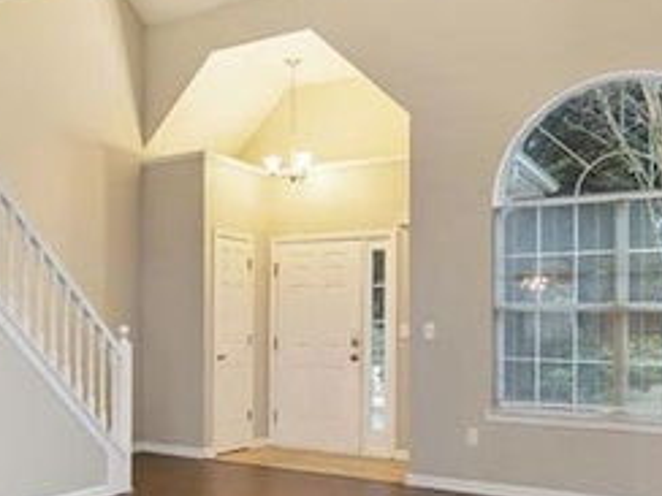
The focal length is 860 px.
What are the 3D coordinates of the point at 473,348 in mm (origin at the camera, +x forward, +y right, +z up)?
(6528, 967, -739)

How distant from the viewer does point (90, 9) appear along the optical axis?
7.55m

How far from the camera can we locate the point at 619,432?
607cm

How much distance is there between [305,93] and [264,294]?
6.67 feet

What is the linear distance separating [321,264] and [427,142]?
6.96 ft

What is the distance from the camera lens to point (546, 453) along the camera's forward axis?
20.4ft

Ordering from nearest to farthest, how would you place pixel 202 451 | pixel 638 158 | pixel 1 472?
pixel 1 472 < pixel 638 158 < pixel 202 451

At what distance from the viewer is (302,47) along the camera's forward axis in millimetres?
7847

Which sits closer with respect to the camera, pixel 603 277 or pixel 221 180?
pixel 603 277

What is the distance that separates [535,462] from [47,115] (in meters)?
4.68

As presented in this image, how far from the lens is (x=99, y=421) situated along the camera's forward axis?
5696mm

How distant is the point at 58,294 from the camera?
18.6 ft

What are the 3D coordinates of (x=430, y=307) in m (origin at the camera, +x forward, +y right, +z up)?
(6.67, 0.68, -0.46)

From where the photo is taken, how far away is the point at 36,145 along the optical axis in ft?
23.0

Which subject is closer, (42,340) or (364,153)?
(42,340)

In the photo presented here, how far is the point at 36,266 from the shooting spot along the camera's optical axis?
5.50 metres

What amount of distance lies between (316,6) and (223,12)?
3.12 feet

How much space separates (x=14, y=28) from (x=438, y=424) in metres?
4.53

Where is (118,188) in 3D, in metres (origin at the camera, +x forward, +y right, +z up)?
(7.92, -2.00, 0.57)

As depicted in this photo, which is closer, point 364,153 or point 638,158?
point 638,158

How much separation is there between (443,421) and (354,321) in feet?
6.42

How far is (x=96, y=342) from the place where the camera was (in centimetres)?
599

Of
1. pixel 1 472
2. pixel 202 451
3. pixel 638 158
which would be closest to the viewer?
pixel 1 472
